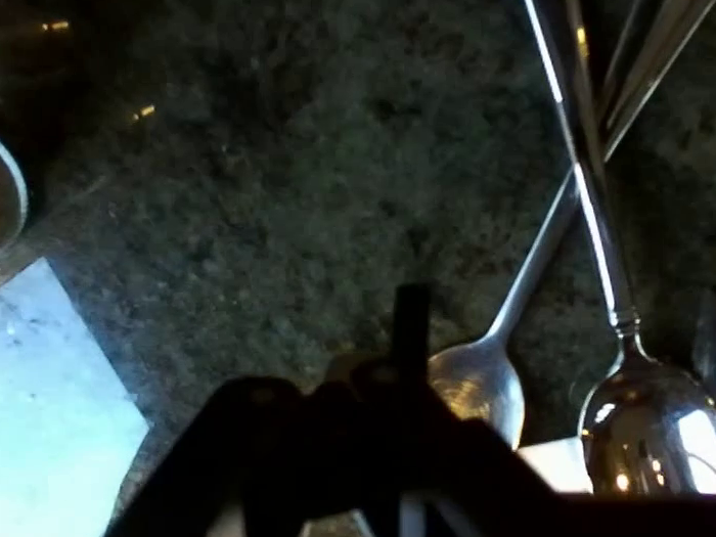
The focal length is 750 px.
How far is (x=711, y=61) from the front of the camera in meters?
0.18

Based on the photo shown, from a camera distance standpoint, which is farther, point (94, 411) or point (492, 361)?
point (94, 411)

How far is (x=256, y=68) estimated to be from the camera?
198 millimetres

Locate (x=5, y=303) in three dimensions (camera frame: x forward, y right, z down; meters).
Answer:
(0.236, -0.105, 0.010)

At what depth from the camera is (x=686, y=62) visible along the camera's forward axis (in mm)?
182

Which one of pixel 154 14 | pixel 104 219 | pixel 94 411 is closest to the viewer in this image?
pixel 154 14

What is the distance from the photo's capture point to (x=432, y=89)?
19.4cm

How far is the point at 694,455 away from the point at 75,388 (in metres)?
0.19

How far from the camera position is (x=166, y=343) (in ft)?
0.77

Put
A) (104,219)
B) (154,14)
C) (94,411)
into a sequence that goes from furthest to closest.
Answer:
1. (94,411)
2. (104,219)
3. (154,14)

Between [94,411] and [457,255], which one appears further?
[94,411]

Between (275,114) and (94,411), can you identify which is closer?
(275,114)

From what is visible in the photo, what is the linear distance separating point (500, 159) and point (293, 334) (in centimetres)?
8.1

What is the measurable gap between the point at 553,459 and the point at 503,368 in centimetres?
3.7

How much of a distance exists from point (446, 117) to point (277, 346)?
8.6 cm

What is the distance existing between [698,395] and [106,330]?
0.18m

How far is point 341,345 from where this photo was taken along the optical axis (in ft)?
0.74

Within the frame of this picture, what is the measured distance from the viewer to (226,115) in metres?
0.20

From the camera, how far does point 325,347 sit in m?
0.23

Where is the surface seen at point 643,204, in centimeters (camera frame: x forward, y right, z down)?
(19.8, 7.8, -1.8)

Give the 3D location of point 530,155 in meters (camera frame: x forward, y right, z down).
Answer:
(0.197, 0.046, -0.030)

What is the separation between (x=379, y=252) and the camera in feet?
0.70

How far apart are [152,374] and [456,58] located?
0.13 meters
